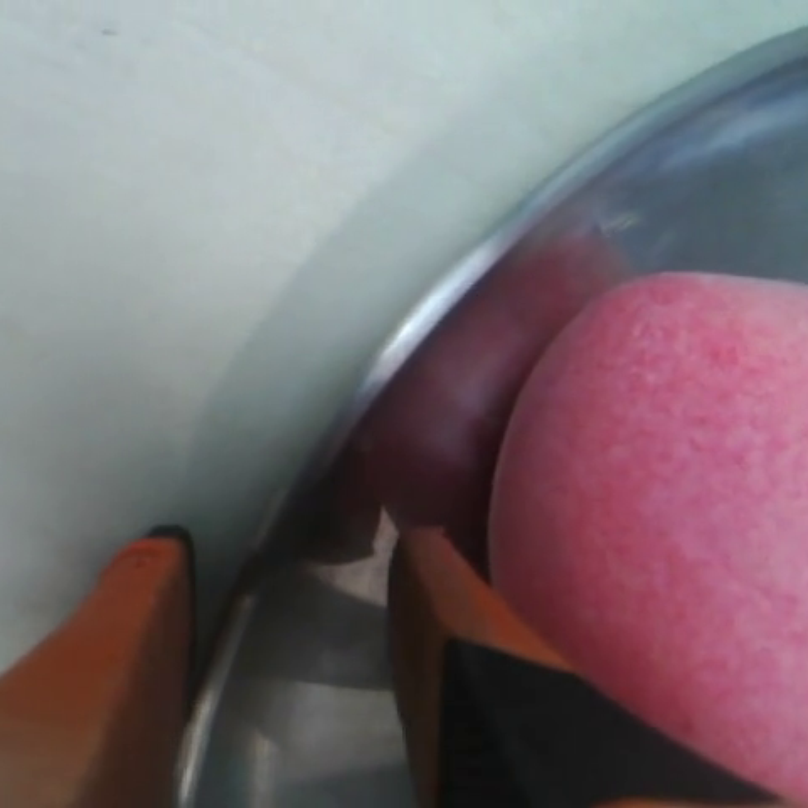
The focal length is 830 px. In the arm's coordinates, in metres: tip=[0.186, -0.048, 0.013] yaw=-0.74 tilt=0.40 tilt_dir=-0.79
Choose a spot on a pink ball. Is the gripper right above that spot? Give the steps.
Pink ball: at (660, 505)
Spot straight below the gripper: (297, 582)
Offset right in the image ≈ 0.031 m
Offset up in the image ≈ 0.024 m
Image right, in the arm's axes = (cos(yaw), sin(yaw)) = (cos(-0.74), sin(-0.74)) = (0.738, -0.674)
Image up, in the arm's axes = (-sin(yaw), cos(yaw)) = (0.674, 0.738)
Move = offset right × image right + offset up × image up = 0.031 × (0.738, -0.674) + 0.024 × (0.674, 0.738) = (0.039, -0.003) m
Target = tip + move = (0.186, -0.048) + (0.039, -0.003) = (0.225, -0.051) m
Distance to move = √(0.039² + (-0.003)²) = 0.039 m
Lined up (within 0.02 m)? 0.039 ≥ 0.02, so no
